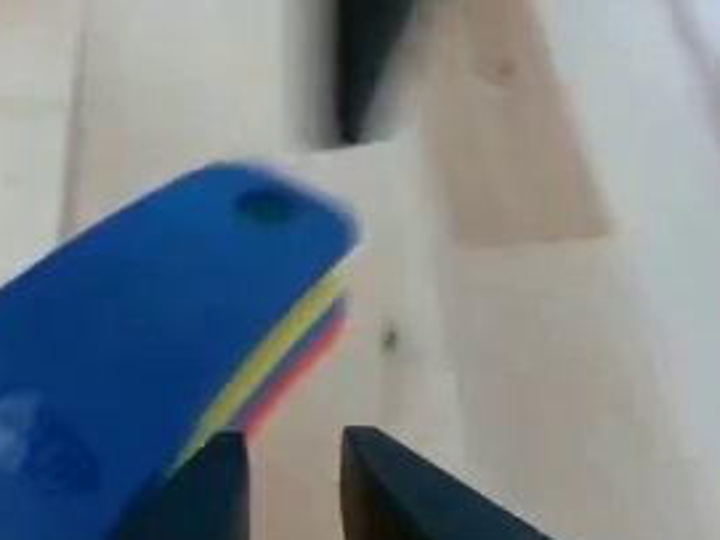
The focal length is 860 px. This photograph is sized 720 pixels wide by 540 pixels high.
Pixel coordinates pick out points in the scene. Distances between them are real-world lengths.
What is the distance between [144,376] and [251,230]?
3.4cm

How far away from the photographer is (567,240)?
219 mm

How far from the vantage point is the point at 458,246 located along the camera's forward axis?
0.711 feet

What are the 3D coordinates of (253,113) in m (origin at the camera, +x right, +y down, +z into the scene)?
(-0.030, -0.043, 0.241)

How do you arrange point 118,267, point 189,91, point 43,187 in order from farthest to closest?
point 189,91 → point 43,187 → point 118,267

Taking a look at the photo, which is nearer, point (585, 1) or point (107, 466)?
point (107, 466)

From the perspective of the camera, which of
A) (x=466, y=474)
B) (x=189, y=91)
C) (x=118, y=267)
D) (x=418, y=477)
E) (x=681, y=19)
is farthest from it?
(x=681, y=19)

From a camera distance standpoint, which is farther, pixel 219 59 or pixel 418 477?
pixel 219 59

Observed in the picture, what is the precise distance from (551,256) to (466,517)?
14.2cm

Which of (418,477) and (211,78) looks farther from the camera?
(211,78)

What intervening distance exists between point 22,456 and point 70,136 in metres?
0.144

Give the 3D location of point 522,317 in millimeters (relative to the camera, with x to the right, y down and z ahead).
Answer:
(36, 11, 205)

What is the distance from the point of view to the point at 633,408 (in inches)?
7.60

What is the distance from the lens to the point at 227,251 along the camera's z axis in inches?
5.30

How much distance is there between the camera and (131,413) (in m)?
0.111

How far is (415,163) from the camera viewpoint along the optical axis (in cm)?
23.2

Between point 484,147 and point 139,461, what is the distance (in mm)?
154

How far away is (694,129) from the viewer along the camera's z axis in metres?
0.246

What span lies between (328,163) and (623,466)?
102 millimetres

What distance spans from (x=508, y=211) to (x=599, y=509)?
0.078 meters

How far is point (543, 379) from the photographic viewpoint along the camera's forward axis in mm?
196

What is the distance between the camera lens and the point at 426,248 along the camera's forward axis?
215 mm

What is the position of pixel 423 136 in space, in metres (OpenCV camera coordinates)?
(0.016, -0.035, 0.238)
